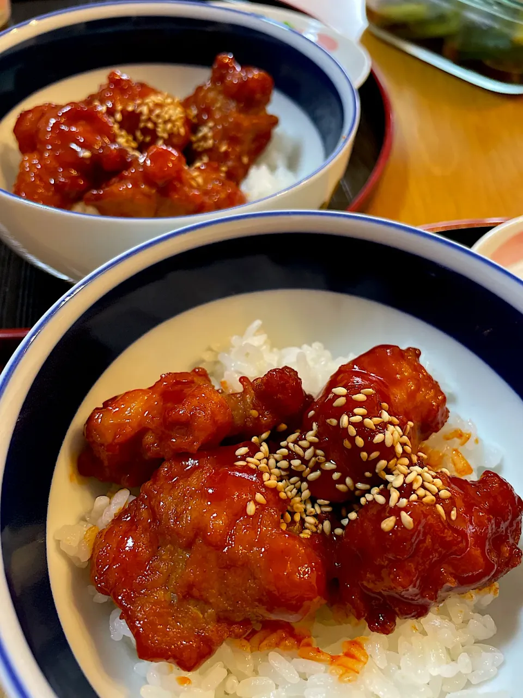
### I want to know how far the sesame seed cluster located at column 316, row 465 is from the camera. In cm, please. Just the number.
21.0

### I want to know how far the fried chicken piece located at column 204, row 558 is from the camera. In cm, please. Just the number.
19.3

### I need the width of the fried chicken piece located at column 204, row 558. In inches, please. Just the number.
1.9

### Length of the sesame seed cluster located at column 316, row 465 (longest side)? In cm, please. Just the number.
5.5

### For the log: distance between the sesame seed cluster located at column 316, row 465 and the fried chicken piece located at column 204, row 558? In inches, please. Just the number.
1.5

